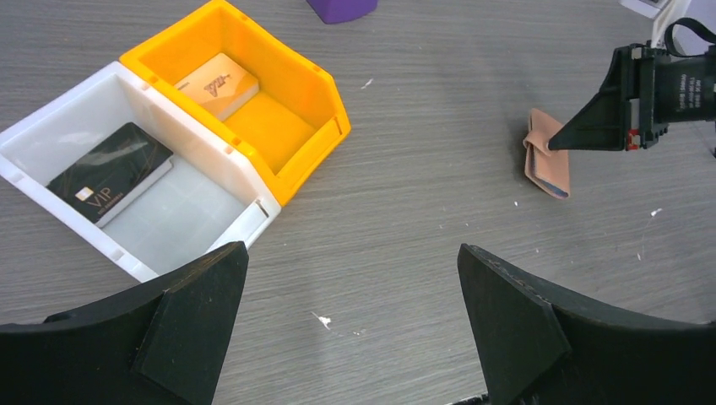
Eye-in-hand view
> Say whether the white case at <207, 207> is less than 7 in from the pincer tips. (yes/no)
no
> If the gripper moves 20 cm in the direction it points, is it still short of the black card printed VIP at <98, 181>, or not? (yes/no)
no
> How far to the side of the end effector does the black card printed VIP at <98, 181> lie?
left by 22.5 cm
